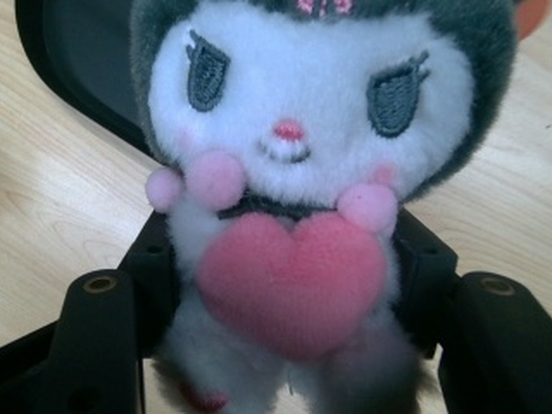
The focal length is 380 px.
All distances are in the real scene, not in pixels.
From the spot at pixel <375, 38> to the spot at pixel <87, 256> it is 292 millimeters.
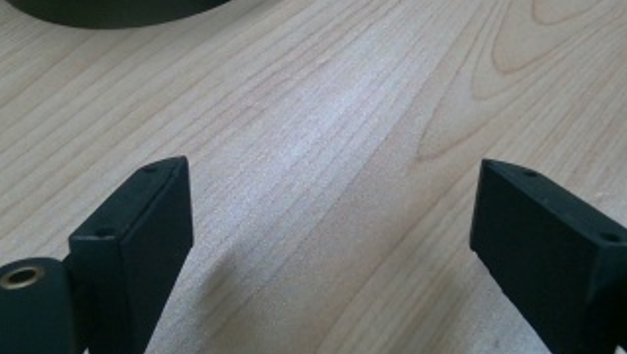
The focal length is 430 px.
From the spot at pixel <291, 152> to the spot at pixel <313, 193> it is 15 millimeters.
